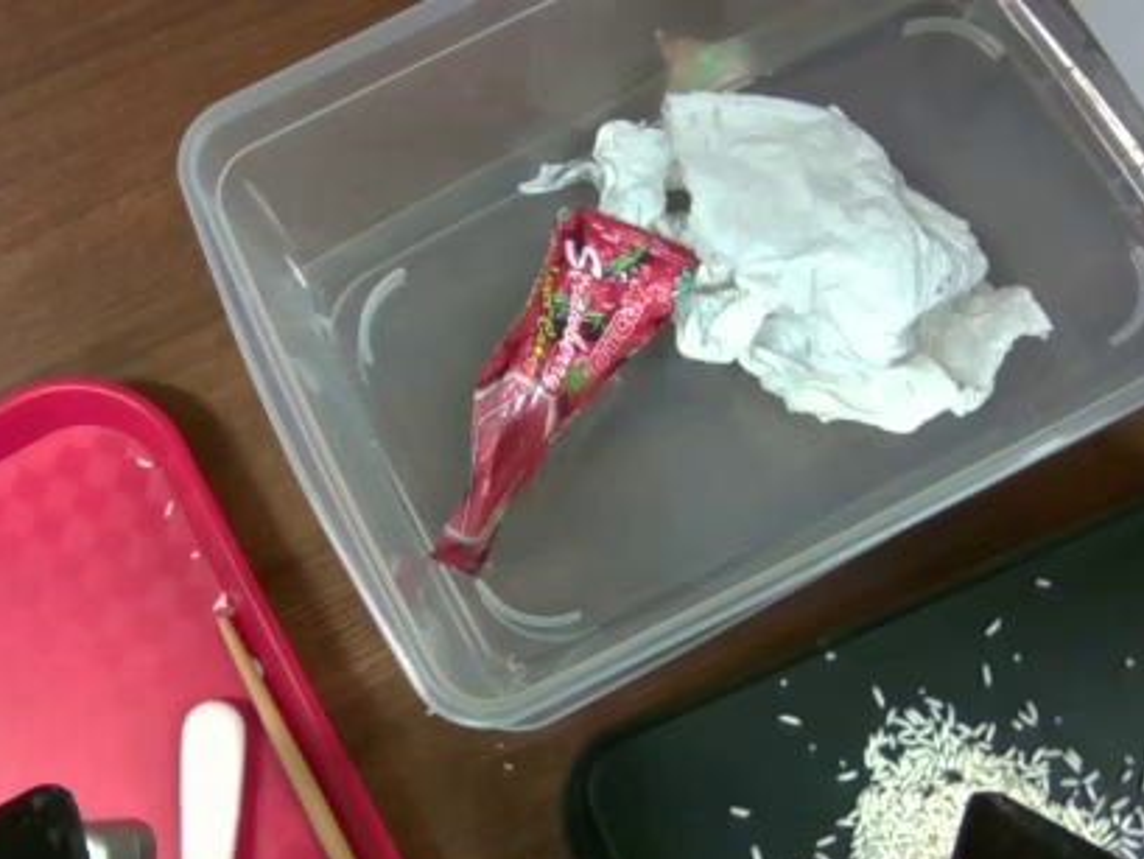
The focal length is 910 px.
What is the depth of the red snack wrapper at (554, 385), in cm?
31.6
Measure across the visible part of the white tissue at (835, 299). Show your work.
Real size ≈ 14.8 cm
Edge pixels: (648, 127), (960, 413)
Apparent size = √((960 − 648)² + (413 − 127)²) = 423 px
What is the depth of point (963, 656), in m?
0.310
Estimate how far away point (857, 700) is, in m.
0.309
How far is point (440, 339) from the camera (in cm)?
33.7
